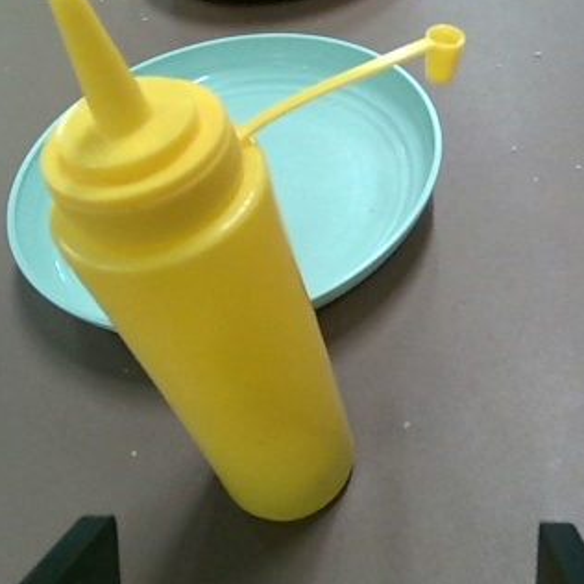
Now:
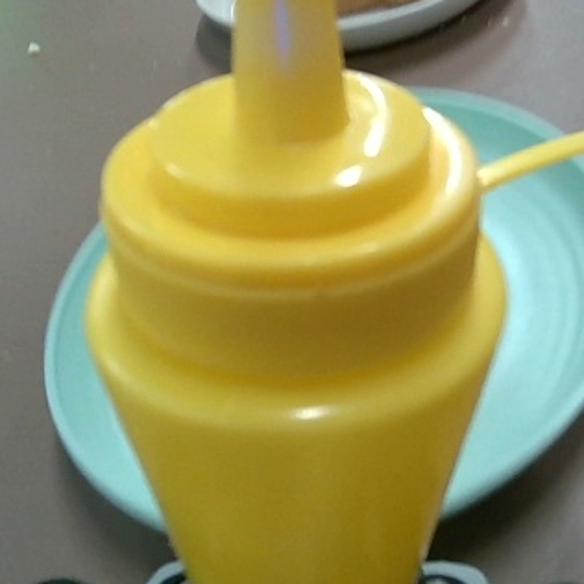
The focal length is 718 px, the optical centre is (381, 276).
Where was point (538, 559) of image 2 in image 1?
[354, 353]
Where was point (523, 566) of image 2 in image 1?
[343, 358]
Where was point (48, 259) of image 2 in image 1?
[8, 152]
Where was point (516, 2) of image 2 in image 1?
out of view
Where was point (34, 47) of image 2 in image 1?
out of view
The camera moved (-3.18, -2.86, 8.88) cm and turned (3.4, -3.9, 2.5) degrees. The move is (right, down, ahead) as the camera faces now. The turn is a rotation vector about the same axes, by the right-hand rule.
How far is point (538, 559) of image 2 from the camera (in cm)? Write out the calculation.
Match in image 1: (354, 353)
Lens distortion: small
Without the rotation = (354, 353) rotated by (-3.4, 3.9, -2.5) degrees = (407, 396)
Disparity in y = 396 - 559 = -163 px
Pixels from centre = 396 - 276 = 120 px
Depth = (focal length × move down - pixels from centre × move ahead) / disparity = (718 × (-2.86) - 120 × 8.88) / (-163) = (-2053.48 - 1065.6) / (-163) = -3119.08 / (-163) = 19.1 cm
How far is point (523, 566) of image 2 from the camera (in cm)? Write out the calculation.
Match in image 1: (343, 358)
Lens distortion: small
Without the rotation = (343, 358) rotated by (-3.4, 3.9, -2.5) degrees = (396, 402)
Disparity in y = 402 - 566 = -164 px
Pixels from centre = 402 - 276 = 126 px
Depth = (focal length × move down - pixels from centre × move ahead) / disparity = (718 × (-2.86) - 126 × 8.88) / (-164) = (-2053.48 - 1118.88) / (-164) = -3172.36 / (-164) = 19.3 cm
